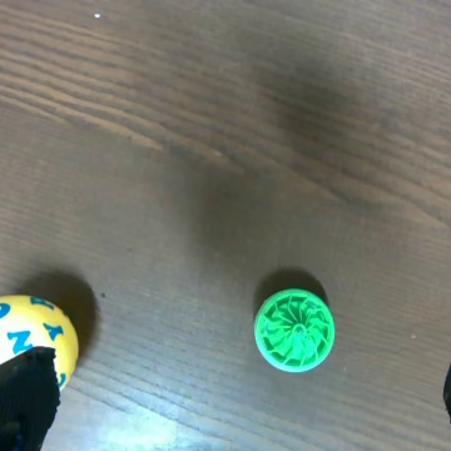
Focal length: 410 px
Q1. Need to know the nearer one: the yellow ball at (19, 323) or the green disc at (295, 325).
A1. the yellow ball

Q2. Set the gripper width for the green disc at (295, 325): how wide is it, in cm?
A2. roughly 5.0 cm

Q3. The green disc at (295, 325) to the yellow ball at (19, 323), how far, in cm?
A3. roughly 15.9 cm

